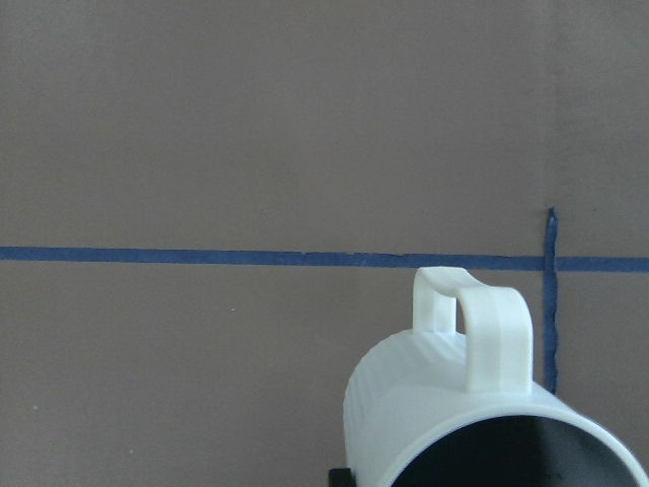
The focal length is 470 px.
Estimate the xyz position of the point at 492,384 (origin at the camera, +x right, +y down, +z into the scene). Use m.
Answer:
(0.044, 0.036, 0.125)

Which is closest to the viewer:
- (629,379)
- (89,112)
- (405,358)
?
(405,358)

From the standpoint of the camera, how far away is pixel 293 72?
1.090 ft

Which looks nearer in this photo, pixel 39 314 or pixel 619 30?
pixel 619 30

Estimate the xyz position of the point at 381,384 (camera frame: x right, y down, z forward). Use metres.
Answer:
(0.018, 0.045, 0.153)

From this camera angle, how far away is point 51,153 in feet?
1.14

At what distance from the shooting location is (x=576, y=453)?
135 mm

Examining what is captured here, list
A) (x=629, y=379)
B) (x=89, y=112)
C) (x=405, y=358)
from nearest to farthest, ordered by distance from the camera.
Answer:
1. (x=405, y=358)
2. (x=629, y=379)
3. (x=89, y=112)

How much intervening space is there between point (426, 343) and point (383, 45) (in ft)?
0.76

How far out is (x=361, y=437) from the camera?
141 millimetres

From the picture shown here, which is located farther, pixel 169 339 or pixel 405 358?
pixel 169 339

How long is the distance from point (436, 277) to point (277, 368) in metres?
0.19

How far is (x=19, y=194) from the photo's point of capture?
348 mm

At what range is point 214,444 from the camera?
33.5 cm

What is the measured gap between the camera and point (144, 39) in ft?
1.12

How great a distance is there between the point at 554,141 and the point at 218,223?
23.7 cm

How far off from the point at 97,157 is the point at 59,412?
0.618 feet

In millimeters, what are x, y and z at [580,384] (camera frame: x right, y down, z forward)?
(171, 92, 315)

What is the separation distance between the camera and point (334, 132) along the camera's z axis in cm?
33.0

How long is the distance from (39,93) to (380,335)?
1.001ft

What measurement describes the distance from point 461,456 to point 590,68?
0.946 ft

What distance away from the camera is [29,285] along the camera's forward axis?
13.66 inches
